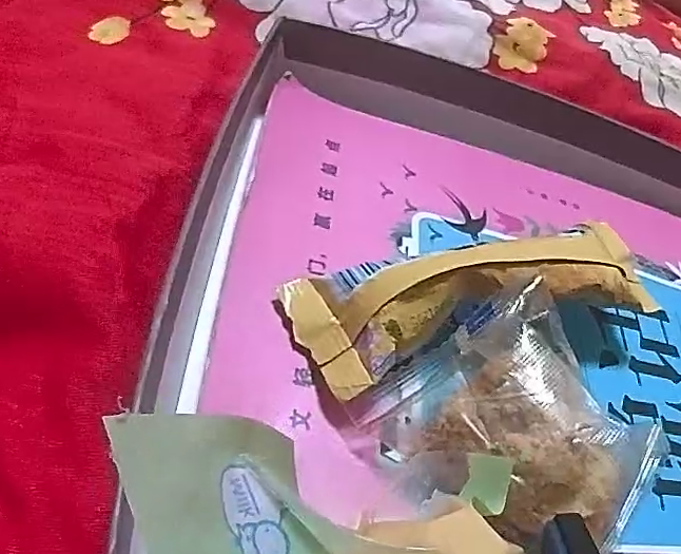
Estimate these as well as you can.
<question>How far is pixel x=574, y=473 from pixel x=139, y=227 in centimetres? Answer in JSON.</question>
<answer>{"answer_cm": 13.4}</answer>
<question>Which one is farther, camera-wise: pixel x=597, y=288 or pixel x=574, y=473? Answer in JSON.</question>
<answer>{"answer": "pixel x=597, y=288"}</answer>
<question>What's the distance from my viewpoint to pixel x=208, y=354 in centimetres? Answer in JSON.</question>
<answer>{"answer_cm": 16.5}</answer>
